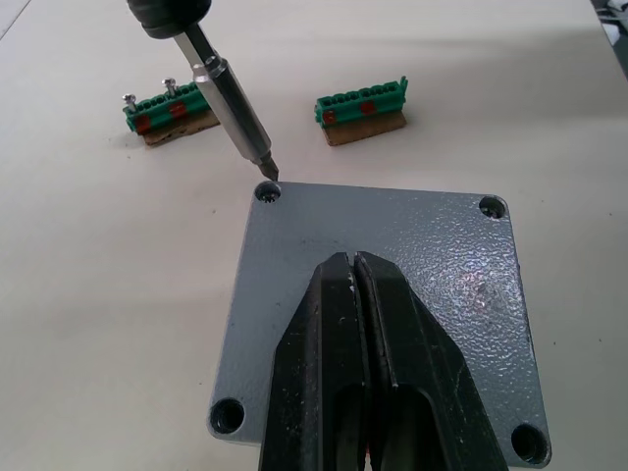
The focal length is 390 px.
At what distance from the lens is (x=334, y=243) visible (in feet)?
0.345

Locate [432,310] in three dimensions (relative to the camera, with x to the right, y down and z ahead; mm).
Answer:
(29, 19, 94)

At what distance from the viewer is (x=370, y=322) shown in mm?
78

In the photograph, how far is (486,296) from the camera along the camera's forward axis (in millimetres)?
96

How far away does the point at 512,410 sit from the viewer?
0.263 feet

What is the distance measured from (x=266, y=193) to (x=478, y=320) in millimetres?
66

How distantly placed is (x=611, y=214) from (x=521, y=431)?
127 millimetres

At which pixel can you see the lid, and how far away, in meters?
[432, 286], 0.098 meters

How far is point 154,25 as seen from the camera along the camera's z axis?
0.083 meters

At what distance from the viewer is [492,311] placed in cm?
9.4

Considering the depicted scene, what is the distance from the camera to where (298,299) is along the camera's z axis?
0.315ft

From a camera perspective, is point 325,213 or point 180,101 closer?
point 325,213

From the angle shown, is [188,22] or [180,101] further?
[180,101]

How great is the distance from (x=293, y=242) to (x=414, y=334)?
44mm

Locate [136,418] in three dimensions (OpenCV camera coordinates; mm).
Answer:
(-57, 60, 124)

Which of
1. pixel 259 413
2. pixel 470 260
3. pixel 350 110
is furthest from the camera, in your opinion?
pixel 350 110

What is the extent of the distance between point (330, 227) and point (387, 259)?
0.018 m

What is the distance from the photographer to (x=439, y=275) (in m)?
0.100
